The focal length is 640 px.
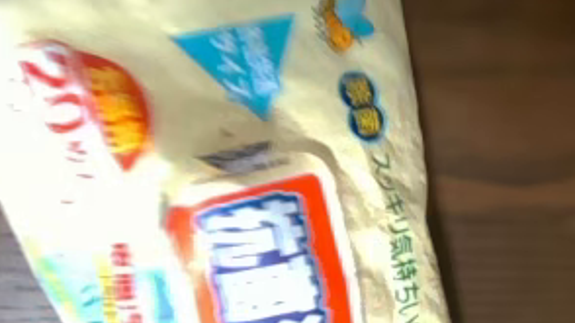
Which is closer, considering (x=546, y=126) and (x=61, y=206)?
(x=61, y=206)

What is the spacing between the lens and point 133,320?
6.80 inches

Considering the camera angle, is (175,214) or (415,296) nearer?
(175,214)

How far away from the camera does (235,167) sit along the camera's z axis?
0.536ft

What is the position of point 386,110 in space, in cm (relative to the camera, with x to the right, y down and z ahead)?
(2.8, -1.4, 18.0)

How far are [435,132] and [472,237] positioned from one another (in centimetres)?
3.9

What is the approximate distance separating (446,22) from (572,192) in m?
0.074

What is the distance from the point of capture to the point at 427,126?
0.679 feet

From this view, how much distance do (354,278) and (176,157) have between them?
0.192 ft

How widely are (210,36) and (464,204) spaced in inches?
4.04

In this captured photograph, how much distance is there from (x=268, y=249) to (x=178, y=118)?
41mm

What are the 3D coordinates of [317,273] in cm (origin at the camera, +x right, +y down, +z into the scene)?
(0.8, 3.0, 16.9)

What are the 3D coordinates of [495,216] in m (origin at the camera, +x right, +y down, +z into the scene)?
(0.072, 0.019, 0.213)

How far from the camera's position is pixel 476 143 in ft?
0.687

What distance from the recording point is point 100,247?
0.554 feet

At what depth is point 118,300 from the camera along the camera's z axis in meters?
0.172

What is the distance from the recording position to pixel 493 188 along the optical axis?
21.2 cm

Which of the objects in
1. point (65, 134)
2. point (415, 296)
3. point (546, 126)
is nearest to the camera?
point (65, 134)

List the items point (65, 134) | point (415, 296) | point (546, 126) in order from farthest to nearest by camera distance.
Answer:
point (546, 126) > point (415, 296) > point (65, 134)

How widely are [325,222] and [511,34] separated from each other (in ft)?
0.306

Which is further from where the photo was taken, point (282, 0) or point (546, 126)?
point (546, 126)

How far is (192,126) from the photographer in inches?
6.50

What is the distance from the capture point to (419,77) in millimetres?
205
